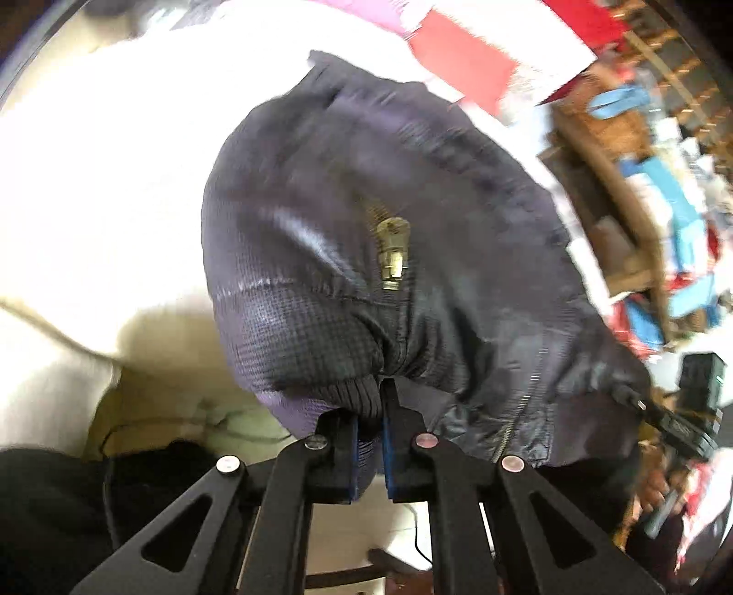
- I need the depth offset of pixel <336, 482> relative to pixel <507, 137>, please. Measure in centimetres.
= -56.7
